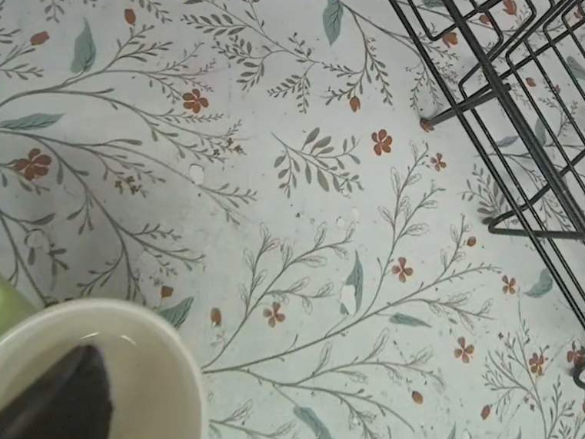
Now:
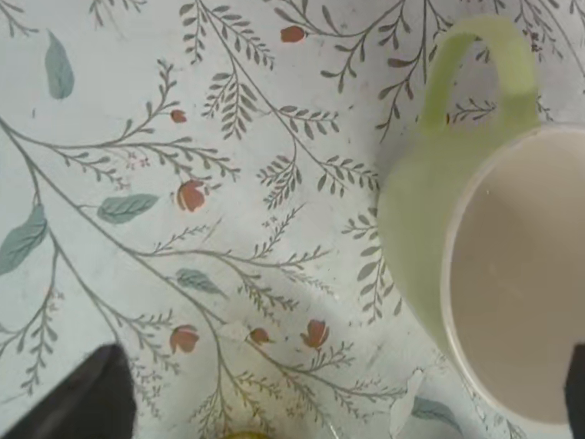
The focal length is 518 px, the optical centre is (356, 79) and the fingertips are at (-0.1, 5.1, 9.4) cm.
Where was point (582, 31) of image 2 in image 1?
[173, 148]
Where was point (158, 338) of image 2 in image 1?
out of view
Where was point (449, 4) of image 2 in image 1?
[28, 204]
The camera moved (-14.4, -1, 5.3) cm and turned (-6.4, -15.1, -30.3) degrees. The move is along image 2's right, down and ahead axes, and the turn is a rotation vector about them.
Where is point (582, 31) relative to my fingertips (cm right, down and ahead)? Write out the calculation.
Match in image 1: (173, 148)
Lens distortion: small
Without the rotation = (173, 148) rotated by (6.4, 15.1, 30.3) degrees = (316, 28)
Disparity in x = 316 − 582 = -266 px
Pixels from centre = 316 − 356 = -40 px
Depth = (focal length × move right − pixels from centre × move ahead) ÷ disparity = (518 × (-14.4) − (-40) × 5.3) ÷ (-266) = (-7459.2 − (-212)) ÷ (-266) = -7247.2 ÷ (-266) = 27.2 cm
Right of the camera ≈ 12.0 cm
Down from the camera ≈ -2.4 cm
Offset = (right, down, depth) − fingertips = (12.0, -2.4, 27.2) − (-0.1, 5.1, 9.4) = (12.1, -7.5, 17.8) cm
If I closed now, would that point be between the fingertips? no
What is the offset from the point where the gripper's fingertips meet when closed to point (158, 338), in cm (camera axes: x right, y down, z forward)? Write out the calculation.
Match in image 1: out of view, so can't triangulate
Depth ≈ 21.8 cm
Right of the camera ≈ -8.3 cm
Down from the camera ≈ 10.2 cm
Offset = (right, down, depth) − fingertips = (-8.3, 10.2, 21.8) − (-0.1, 5.1, 9.4) = (-8.2, 5.1, 12.4) cm
If I closed now, would that point be between the fingertips? no
